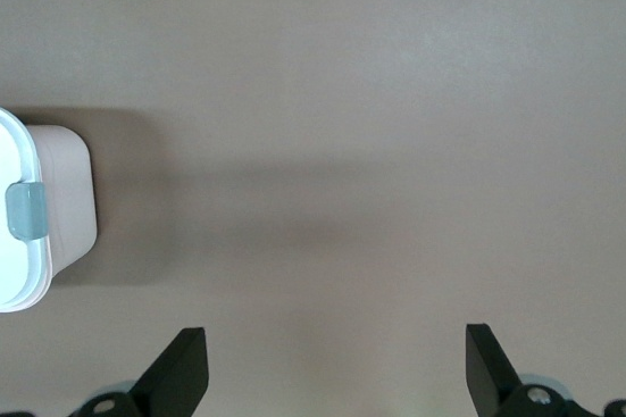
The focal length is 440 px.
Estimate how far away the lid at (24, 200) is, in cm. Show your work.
Real size: about 21.6 cm
Opposite edges: (24, 128), (24, 307)
Size in pixels = 307 - 128 = 179 px
Distance from the camera = focal length * real size / size in pixels = 440 * 21.6 / 179 = 53.1 cm
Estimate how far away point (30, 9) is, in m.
0.597
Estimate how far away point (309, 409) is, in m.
0.696
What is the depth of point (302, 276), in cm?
65.4
